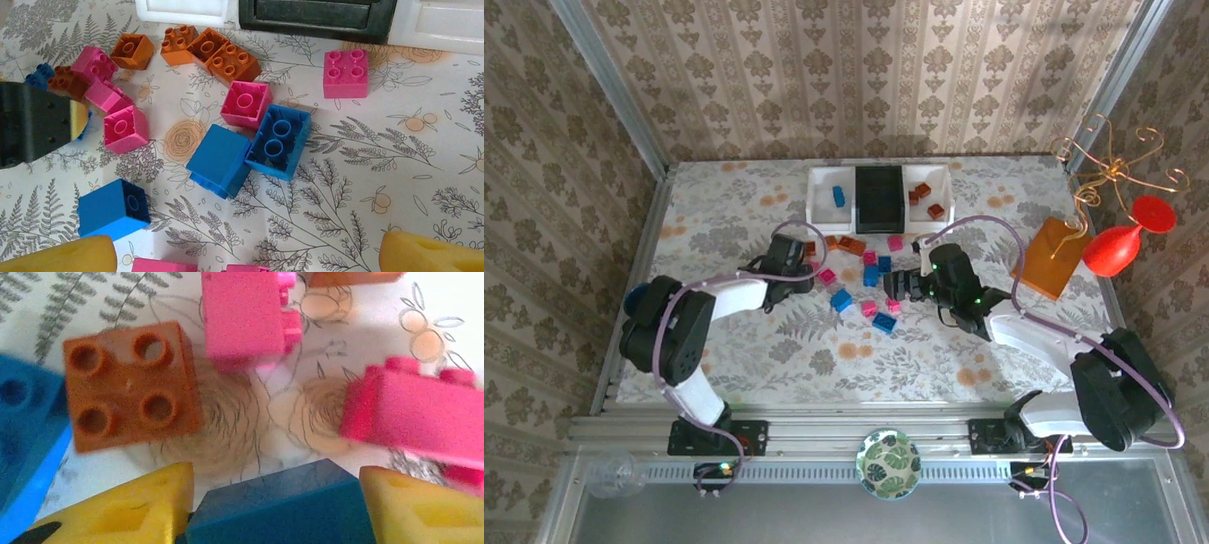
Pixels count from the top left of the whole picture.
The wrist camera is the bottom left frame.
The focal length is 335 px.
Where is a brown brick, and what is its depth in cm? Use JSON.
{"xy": [133, 382], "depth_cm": 8.7}
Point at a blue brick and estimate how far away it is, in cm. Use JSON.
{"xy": [274, 511], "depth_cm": 6.9}
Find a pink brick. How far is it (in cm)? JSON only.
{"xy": [244, 301], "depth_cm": 8.3}
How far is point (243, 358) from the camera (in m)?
0.09
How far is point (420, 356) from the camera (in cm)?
11.8
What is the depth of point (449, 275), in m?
0.12
